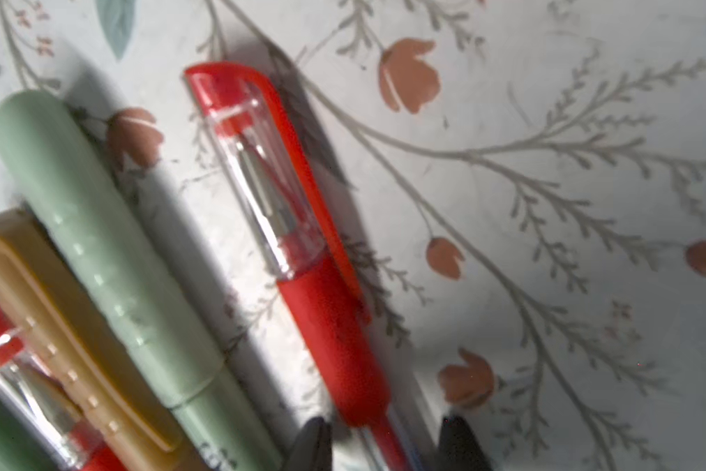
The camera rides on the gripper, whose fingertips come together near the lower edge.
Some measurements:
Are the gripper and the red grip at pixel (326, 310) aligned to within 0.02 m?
no
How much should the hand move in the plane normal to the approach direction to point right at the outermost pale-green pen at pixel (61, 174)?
Move 5.7 cm left and 5.3 cm up.
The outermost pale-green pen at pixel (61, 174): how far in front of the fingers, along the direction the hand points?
1.0 cm along the approach axis.
